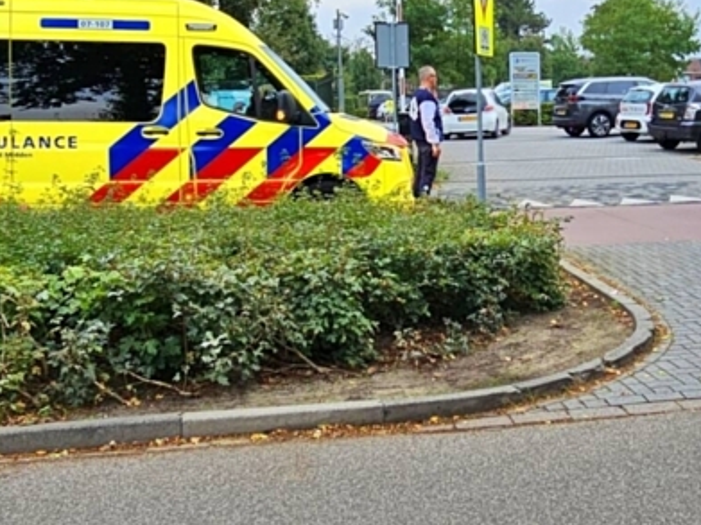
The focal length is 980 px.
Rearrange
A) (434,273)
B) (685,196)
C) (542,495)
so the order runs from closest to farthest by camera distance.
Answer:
(542,495)
(434,273)
(685,196)

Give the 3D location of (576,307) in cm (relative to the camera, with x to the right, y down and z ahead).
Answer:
(168, 32, 716)

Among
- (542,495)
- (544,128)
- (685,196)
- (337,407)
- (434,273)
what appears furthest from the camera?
(544,128)

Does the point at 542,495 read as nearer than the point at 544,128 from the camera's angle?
Yes

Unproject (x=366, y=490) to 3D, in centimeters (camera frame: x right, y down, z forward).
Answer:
(9, 97, 440)

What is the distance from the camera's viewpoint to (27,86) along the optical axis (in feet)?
32.2

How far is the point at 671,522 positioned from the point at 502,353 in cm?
231

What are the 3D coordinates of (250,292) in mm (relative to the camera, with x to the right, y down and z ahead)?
(-541, 153, 5663)

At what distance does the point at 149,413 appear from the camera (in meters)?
5.34

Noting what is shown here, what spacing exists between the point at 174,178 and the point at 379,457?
19.6ft

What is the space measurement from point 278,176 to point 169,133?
1.17 metres

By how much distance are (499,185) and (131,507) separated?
1275 centimetres

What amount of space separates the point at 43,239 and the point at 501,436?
3.14 m

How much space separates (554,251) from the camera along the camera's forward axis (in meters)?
7.01

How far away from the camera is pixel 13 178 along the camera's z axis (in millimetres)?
9820

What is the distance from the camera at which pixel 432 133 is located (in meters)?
12.8

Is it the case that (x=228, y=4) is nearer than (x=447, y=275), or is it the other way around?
(x=447, y=275)

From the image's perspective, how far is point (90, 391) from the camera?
17.9ft

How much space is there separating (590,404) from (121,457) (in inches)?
95.3

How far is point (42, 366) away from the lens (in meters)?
5.53

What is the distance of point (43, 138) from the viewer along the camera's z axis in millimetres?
9877

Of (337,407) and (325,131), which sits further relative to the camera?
(325,131)

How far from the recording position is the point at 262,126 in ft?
33.4
